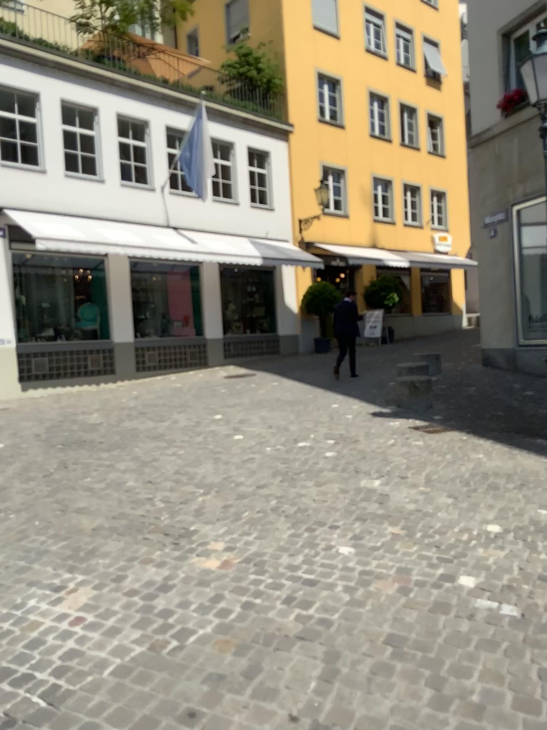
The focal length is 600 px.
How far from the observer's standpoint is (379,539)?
3.63 metres

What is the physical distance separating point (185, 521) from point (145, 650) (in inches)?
60.2

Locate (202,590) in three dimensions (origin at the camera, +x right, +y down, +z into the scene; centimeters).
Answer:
(-38, 119, 313)

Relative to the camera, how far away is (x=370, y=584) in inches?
121

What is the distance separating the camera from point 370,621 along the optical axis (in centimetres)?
274

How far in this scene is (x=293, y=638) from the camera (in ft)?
8.63

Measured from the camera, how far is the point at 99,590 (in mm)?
3164

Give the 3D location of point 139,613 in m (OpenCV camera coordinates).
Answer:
(-0.66, 1.22, 2.92)

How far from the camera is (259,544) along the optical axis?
3.67 meters

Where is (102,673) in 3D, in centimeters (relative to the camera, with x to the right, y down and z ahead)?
(-71, 128, 247)

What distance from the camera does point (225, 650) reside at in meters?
2.57

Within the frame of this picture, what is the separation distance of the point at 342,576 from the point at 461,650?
0.81 meters

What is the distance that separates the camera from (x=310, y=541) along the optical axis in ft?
12.0

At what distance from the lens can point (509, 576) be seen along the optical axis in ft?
10.2
